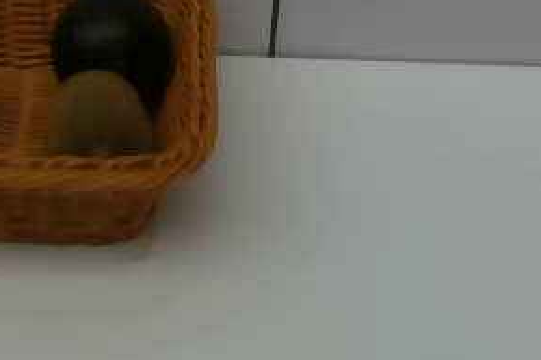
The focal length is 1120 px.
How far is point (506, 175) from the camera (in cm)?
55.2
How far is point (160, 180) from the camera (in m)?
0.444
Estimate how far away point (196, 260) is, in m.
0.505
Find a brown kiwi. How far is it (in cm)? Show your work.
Pixel: (99, 117)
Opposite edges: (52, 114), (147, 114)
Size in the image = 147 − 52 = 95 px
Physical size ≈ 4.1 cm
Distance = focal length × physical size / size in the image = 1120 × 4.1 / 95 = 48.3 cm
